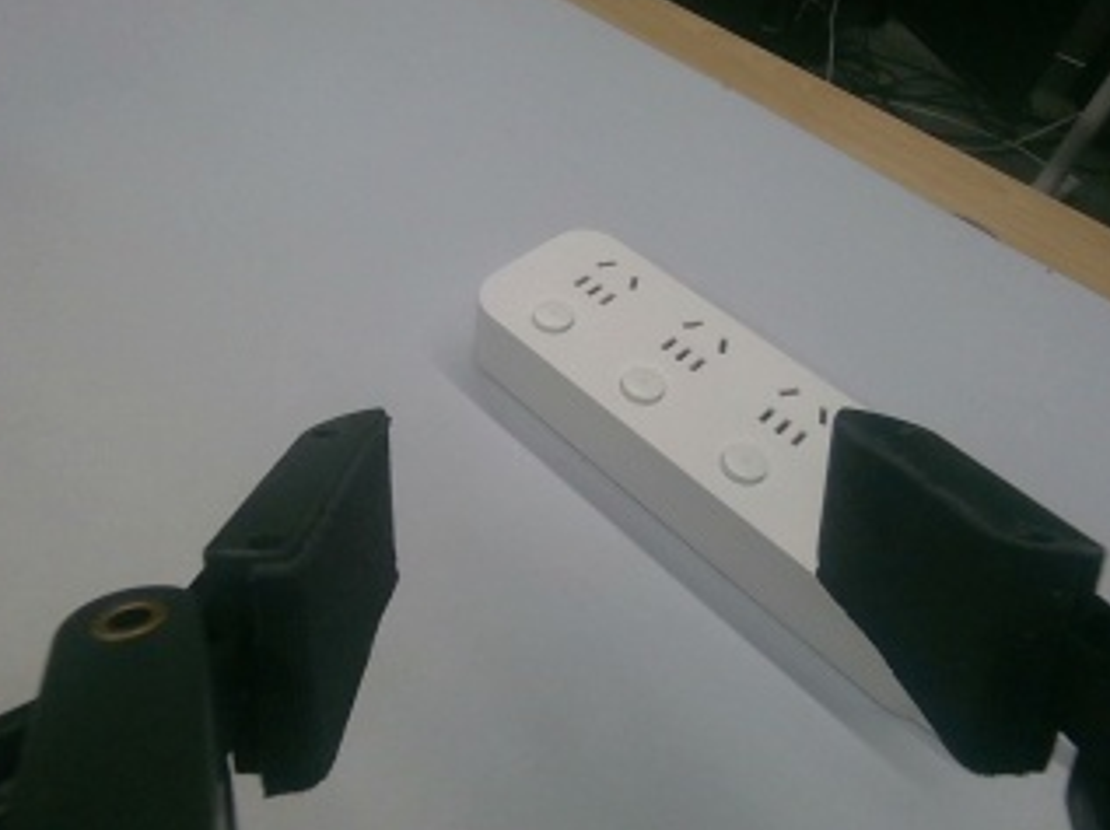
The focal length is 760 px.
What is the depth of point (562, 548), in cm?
24.8
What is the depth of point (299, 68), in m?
0.416
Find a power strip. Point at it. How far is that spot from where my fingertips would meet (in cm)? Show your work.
Where the fingertips would meet: at (584, 457), depth ≈ 11.2 cm
Power strip: at (691, 411), depth ≈ 24.6 cm
Ahead = object depth - fingertip depth = 24.6 - 11.2 = 13.4 cm
Right of the fingertips ≈ 4.5 cm
Down from the fingertips ≈ -0.7 cm
Total distance = √(ahead² + right² + down²) = √(13.4² + 4.5² + (-0.7)²) = 14.2 cm
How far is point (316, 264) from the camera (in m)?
0.321
